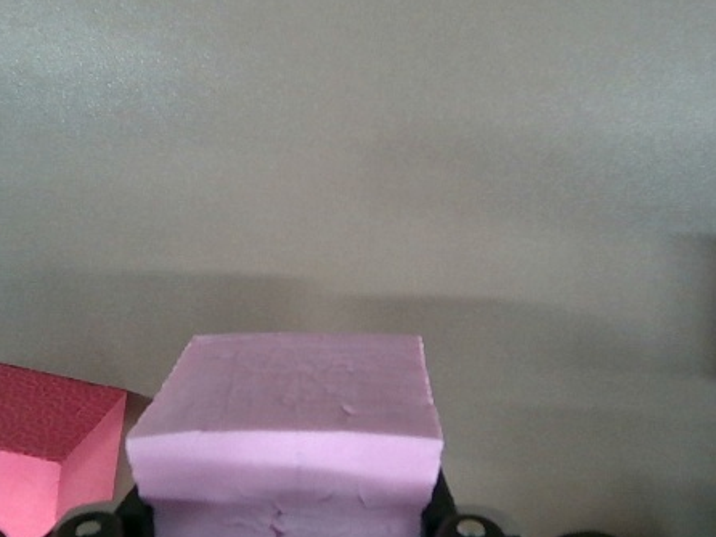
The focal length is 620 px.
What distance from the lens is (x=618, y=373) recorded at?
0.257 meters

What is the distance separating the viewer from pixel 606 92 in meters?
0.231

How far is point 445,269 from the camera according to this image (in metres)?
0.248

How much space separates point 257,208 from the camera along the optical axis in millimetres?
243

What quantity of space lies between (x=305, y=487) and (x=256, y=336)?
53mm

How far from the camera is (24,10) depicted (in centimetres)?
22.7

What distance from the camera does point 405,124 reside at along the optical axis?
235mm

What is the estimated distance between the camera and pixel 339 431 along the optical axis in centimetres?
12.1

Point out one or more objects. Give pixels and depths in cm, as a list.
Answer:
- pale pink block (284, 486): 12.3 cm
- deeper pink-red block (4, 454): 20.4 cm

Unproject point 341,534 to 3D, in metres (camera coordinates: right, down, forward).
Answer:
(-0.003, 0.053, 0.126)

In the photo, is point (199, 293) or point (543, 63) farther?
point (199, 293)

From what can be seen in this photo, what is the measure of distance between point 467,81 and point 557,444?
15.4 centimetres

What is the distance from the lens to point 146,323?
0.255 metres

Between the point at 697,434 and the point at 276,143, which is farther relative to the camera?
the point at 697,434

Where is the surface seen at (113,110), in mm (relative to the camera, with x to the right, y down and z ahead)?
(-94, -61, 235)

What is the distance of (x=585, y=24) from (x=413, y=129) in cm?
7.2

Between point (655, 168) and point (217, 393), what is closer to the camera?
point (217, 393)

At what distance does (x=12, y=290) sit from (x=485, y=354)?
197 millimetres
